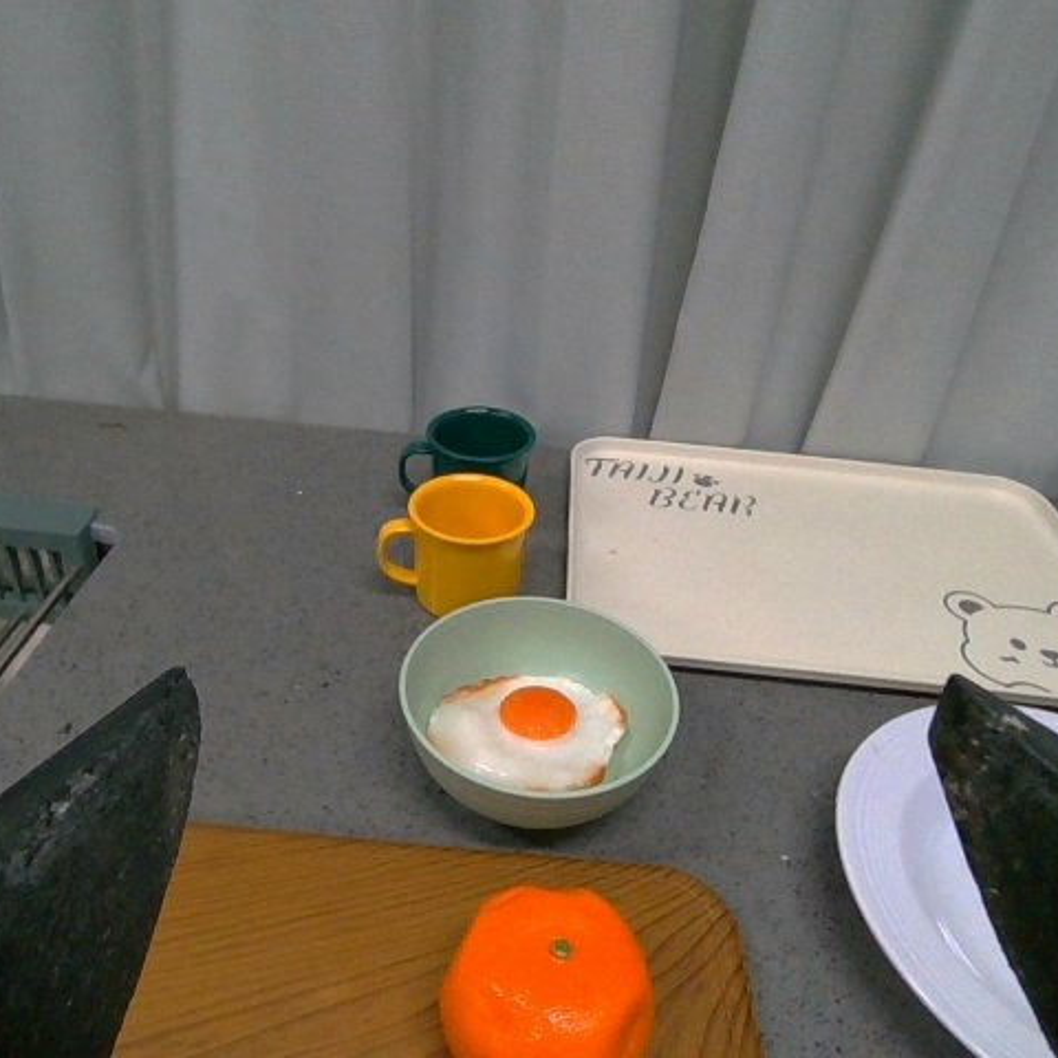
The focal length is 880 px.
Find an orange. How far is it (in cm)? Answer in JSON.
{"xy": [547, 975], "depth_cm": 29.3}
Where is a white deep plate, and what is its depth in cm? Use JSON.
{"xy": [900, 856], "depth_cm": 38.9}
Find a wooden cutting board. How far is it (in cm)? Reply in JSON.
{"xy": [349, 937], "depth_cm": 36.0}
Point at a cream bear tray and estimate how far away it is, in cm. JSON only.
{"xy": [834, 576], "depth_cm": 61.7}
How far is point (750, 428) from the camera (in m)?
0.736
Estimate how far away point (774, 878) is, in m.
0.410
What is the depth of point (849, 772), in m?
0.419
